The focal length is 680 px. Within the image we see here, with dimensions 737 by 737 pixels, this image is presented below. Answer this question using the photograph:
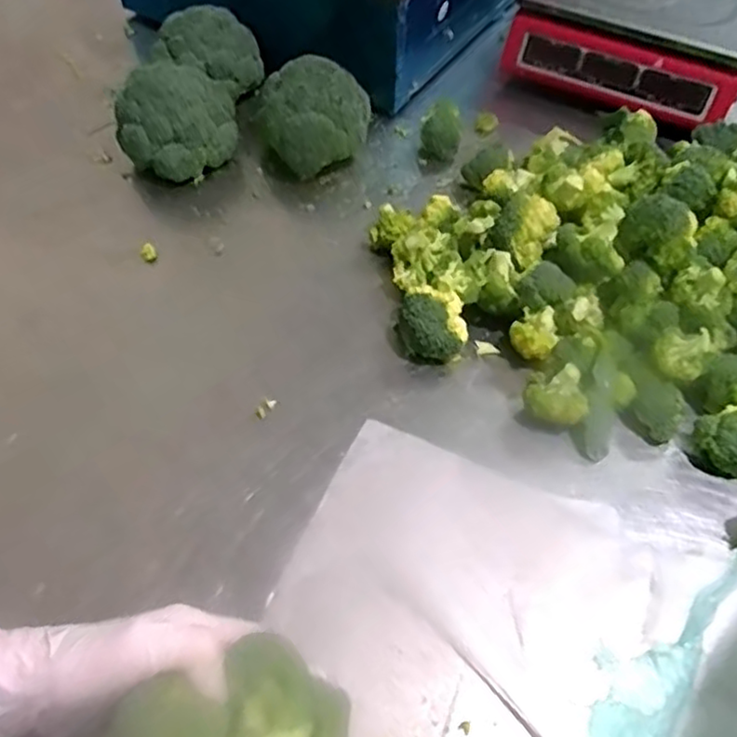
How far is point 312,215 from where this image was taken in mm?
777

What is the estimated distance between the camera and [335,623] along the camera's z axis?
51.2 cm

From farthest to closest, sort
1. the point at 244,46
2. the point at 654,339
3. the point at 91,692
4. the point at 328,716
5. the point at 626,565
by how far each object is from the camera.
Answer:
the point at 244,46, the point at 654,339, the point at 626,565, the point at 328,716, the point at 91,692

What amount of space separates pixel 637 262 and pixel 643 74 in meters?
0.324

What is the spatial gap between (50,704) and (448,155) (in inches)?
27.84

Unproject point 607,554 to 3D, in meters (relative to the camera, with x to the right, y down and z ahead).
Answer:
(0.188, 0.146, 0.535)

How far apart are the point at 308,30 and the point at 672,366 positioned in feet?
2.144

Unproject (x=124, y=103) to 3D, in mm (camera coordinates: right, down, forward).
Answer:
(-268, -290, 746)

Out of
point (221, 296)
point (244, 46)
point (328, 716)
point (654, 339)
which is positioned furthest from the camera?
point (244, 46)

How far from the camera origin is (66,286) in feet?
2.354

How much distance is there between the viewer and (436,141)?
0.809 meters

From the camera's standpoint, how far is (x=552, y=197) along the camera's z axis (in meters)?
0.673

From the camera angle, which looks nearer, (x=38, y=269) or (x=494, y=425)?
(x=494, y=425)

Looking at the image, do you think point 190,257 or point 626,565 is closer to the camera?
point 626,565

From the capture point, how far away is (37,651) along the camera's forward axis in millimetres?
325

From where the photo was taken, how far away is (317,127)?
768mm

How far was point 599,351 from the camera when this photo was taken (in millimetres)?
623

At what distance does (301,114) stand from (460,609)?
21.70 inches

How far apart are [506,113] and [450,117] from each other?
18.7 centimetres

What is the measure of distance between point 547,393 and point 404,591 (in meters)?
0.210

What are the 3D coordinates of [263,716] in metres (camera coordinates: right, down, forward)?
(-0.051, 0.171, 0.333)

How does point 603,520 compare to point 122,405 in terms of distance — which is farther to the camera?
point 122,405

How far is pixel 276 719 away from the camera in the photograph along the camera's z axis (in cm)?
33.7
